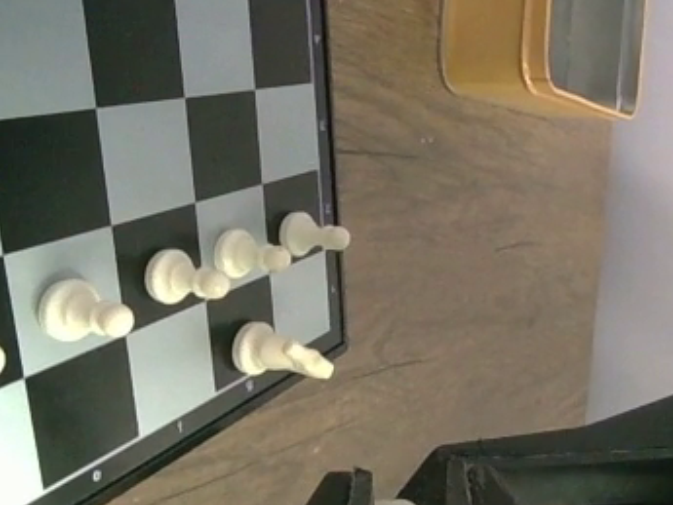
Roughly how much farther back than the point at (45, 63) is the point at (586, 186)? Depth difference is 419 millimeters.
Find which of the point at (359, 69) and the point at (662, 180) lies farther from the camera. It's the point at (662, 180).
For this image, determine the depth of the point at (537, 129). Approximately 511 millimeters.
1000 millimeters — is the point at (586, 355) closer than that to the camera? Return a boolean. True
